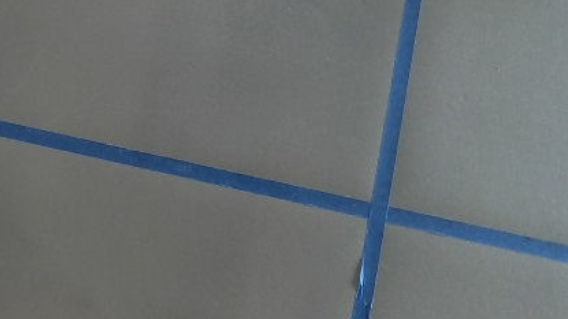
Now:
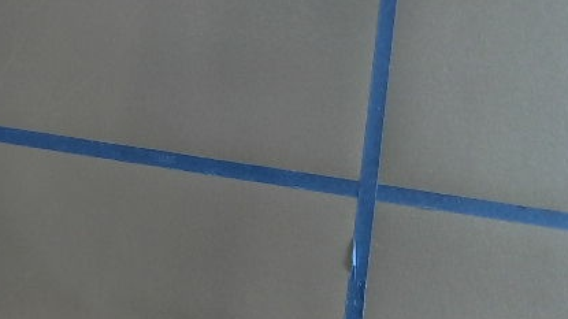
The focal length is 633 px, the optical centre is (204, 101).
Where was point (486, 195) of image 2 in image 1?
[494, 224]
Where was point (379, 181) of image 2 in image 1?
[390, 203]
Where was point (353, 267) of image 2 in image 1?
[360, 287]
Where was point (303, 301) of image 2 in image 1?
[308, 317]
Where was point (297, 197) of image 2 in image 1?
[309, 214]
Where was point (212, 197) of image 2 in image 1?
[226, 209]
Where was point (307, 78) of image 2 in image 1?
[325, 98]
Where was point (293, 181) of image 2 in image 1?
[306, 198]
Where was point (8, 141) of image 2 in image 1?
[29, 141]
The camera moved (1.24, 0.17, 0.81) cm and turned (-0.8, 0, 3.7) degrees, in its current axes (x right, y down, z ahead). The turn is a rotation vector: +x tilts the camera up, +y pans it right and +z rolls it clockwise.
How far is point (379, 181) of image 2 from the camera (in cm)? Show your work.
Match in image 1: (390, 203)
Lens distortion: small
Without the rotation = (390, 203) rotated by (0.8, 0, -3.7) degrees = (396, 182)
Parallax in x = 396 - 379 = 17 px
Pixels from centre = 396 - 204 = 192 px
Depth = (focal length * move right - pixels from centre * move ahead) / parallax = (633 * 1.24 - 192 * 0.81) / 17 = (784.92 - 155.52) / 17 = 629.4 / 17 = 37.0 cm
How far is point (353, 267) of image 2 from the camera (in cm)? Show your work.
Match in image 1: (360, 287)
Lens distortion: small
Without the rotation = (360, 287) rotated by (0.8, 0, -3.7) degrees = (371, 267)
Parallax in x = 371 - 353 = 18 px
Pixels from centre = 371 - 204 = 167 px
Depth = (focal length * move right - pixels from centre * move ahead) / parallax = (633 * 1.24 - 167 * 0.81) / 18 = (784.92 - 135.27) / 18 = 649.65 / 18 = 36.1 cm
